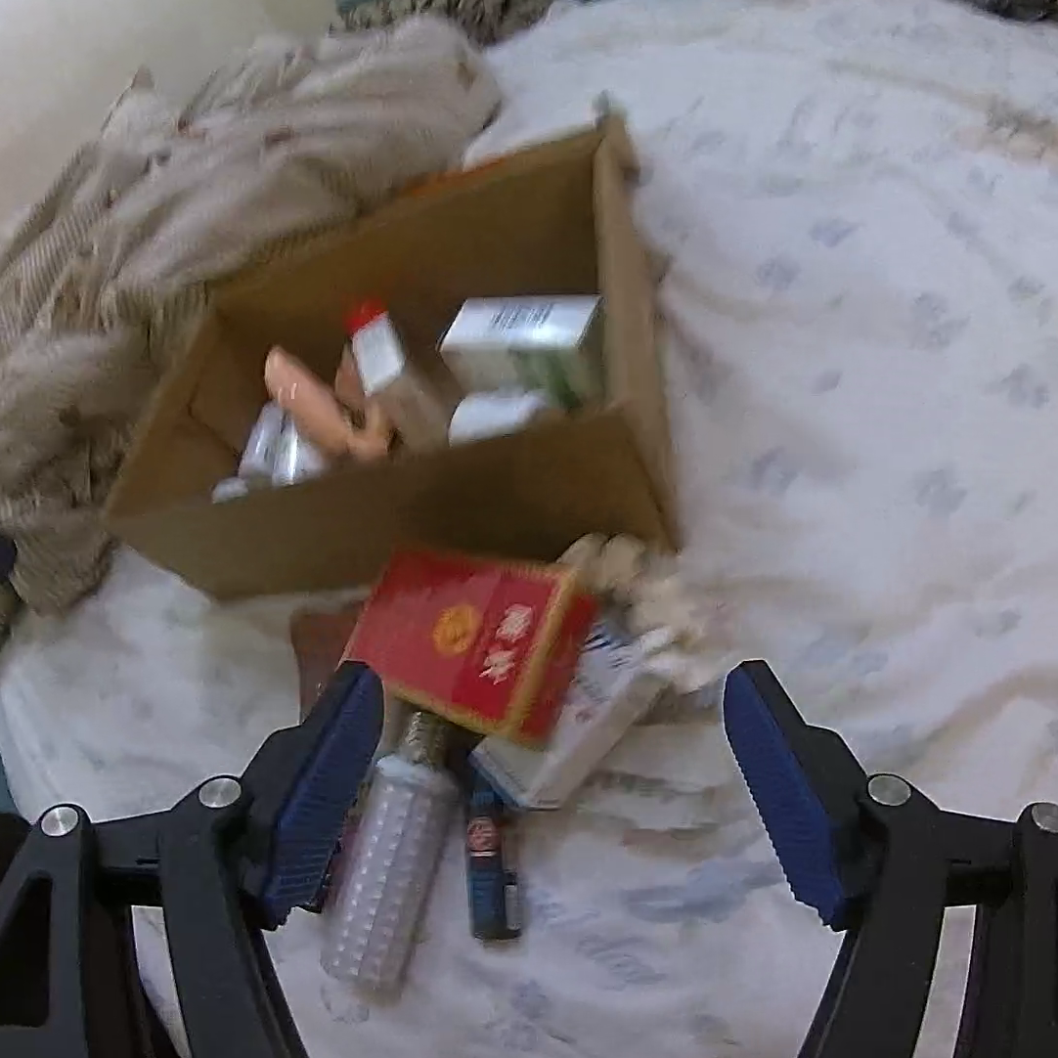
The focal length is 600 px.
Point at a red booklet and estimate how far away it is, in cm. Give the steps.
Location: (488, 642)
Edges: (439, 715), (500, 560)
Size in pixels = √((500 − 439)² + (715 − 560)²) = 167 px
Physical size ≈ 5.5 cm
Depth = focal length × physical size / size in pixels = 600 × 5.5 / 167 = 19.8 cm
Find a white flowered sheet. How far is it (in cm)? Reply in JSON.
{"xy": [987, 447], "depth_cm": 21.0}
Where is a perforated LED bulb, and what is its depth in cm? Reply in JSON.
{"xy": [390, 867], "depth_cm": 19.0}
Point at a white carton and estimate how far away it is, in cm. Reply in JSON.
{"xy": [586, 730], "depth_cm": 18.1}
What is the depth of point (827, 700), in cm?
19.0
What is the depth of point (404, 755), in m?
0.217
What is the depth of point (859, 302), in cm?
26.8
